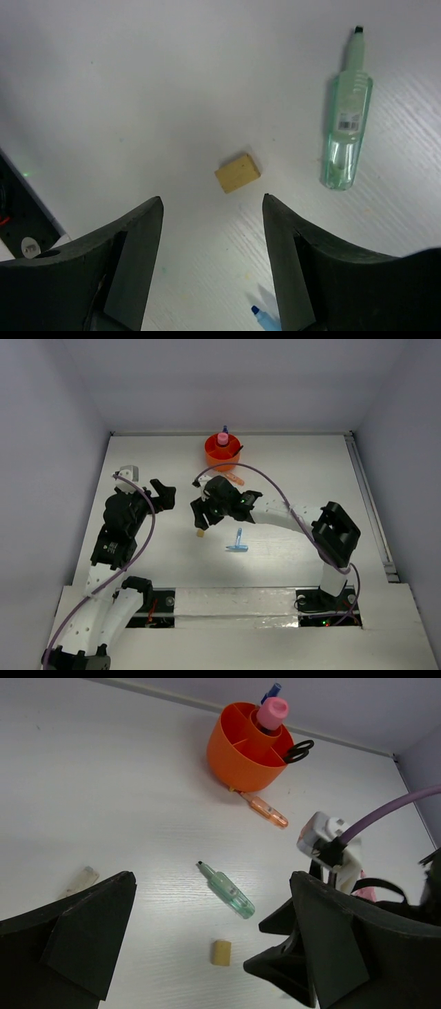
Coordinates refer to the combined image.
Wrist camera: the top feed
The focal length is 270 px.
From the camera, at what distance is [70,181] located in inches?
11.65

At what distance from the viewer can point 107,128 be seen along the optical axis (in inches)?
10.66

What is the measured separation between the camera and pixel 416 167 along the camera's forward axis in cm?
19.2

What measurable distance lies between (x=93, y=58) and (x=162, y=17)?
82 mm

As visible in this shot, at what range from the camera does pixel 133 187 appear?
270 mm

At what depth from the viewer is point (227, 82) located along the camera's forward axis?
226mm

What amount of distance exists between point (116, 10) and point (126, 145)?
0.13 m

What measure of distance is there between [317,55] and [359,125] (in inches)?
2.39

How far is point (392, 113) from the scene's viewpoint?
0.19 metres

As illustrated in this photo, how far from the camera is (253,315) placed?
0.812 feet

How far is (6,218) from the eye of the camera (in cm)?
32.5

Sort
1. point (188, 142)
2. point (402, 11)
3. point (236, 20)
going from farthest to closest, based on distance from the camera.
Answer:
point (188, 142)
point (236, 20)
point (402, 11)

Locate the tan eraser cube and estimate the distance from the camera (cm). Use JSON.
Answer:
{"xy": [238, 172], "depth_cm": 22.5}

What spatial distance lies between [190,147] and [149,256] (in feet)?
0.45

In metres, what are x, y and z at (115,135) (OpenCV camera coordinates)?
(-0.106, -0.032, 0.269)

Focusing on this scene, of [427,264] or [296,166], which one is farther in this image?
[296,166]

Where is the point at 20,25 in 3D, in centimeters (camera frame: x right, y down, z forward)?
(-21.5, -15.2, 28.8)
